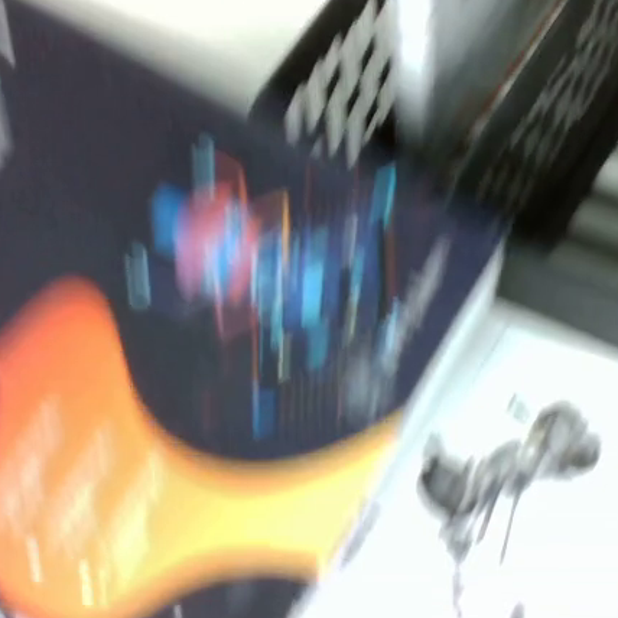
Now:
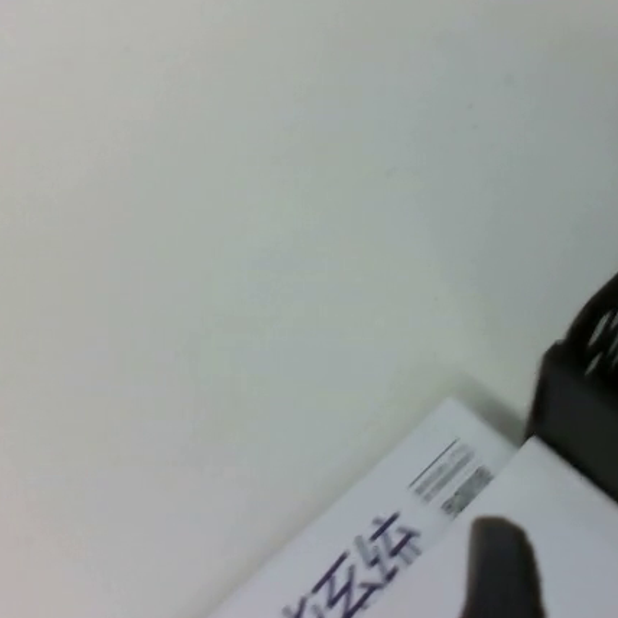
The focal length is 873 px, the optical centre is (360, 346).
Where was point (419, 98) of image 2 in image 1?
out of view
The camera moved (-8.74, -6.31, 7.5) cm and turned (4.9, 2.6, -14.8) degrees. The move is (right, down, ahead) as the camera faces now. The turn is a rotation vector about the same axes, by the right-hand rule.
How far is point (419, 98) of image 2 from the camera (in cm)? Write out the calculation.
In image 1: out of view, so can't triangulate
Depth by eye ≈ 42.5 cm
